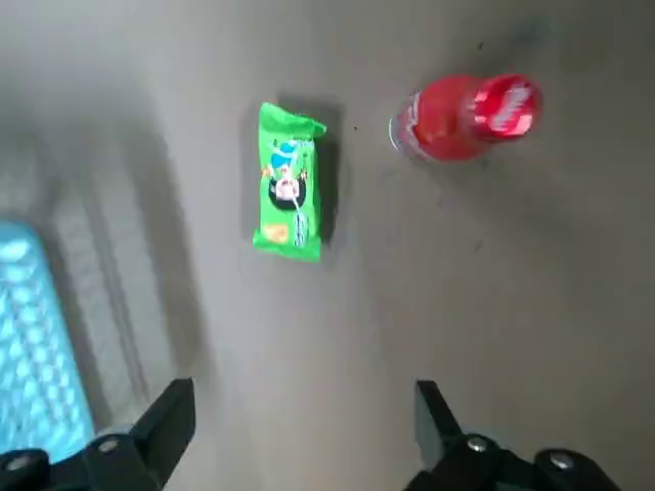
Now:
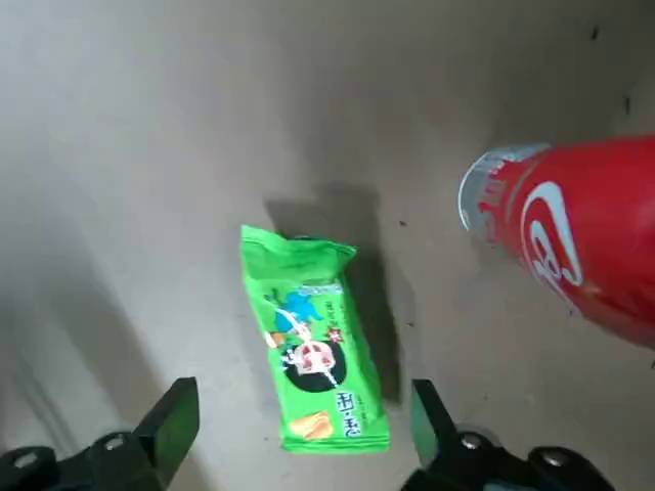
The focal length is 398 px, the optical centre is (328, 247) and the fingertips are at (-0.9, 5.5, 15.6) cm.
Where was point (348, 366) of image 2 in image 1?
[306, 196]
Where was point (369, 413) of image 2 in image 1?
[311, 231]
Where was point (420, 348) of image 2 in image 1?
[350, 207]
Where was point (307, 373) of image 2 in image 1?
[281, 199]
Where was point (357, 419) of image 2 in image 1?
[303, 233]
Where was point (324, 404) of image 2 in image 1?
[287, 219]
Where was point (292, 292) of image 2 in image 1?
[285, 142]
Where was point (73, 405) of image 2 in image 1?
[112, 202]
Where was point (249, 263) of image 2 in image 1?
[263, 122]
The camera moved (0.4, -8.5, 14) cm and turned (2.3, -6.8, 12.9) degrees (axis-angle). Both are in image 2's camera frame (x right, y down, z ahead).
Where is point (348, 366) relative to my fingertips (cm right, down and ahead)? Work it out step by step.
Same point in image 1: (306, 196)
Lens distortion: small
Without the rotation = (306, 196) rotated by (-2.3, 6.8, -12.9) degrees = (344, 213)
Shift in y = 213 - 366 = -153 px
Pixels from centre = 213 - 247 = -34 px
Depth = (focal length * move down - pixels from centre * move ahead) / shift = (398 * (-8.5) - (-34) * 14) / (-153) = (-3383 - (-476)) / (-153) = -2907 / (-153) = 19.0 cm
Right of the camera = (x - centre x) * depth / focal length = (348 - 328) * 19.0 / 398 = 1.0 cm
Down from the camera = (y - centre y) * depth / focal length = (366 - 247) * 19.0 / 398 = 5.7 cm
From the fingertips = (right, down, depth) - fingertips = (1.0, 5.7, 19.0) - (-0.9, 5.5, 15.6) = (1.9, 0.2, 3.4) cm
Between the fingers? no
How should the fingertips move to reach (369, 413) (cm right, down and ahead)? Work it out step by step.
Same point in image 1: (311, 231)
Lens distortion: small
Without the rotation = (311, 231) rotated by (-2.3, 6.8, -12.9) degrees = (357, 246)
Shift in y = 246 - 413 = -167 px
Pixels from centre = 246 - 247 = -1 px
Depth = (focal length * move down - pixels from centre * move ahead) / shift = (398 * (-8.5) - (-1) * 14) / (-167) = (-3383 - (-14)) / (-167) = -3369 / (-167) = 20.2 cm
Right of the camera = (x - centre x) * depth / focal length = (369 - 328) * 20.2 / 398 = 2.1 cm
Down from the camera = (y - centre y) * depth / focal length = (413 - 247) * 20.2 / 398 = 8.4 cm
From the fingertips = (right, down, depth) - fingertips = (2.1, 8.4, 20.2) - (-0.9, 5.5, 15.6) = (3.0, 2.9, 4.6) cm
Between the fingers? no
